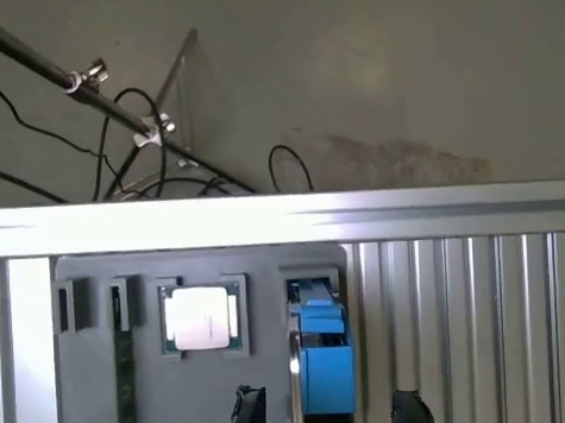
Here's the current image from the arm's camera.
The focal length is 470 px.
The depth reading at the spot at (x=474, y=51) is 117.9 cm.
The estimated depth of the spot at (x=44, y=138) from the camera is 118.8 cm.
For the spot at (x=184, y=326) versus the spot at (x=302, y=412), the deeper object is the spot at (x=184, y=326).
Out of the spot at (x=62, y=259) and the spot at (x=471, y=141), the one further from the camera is the spot at (x=471, y=141).
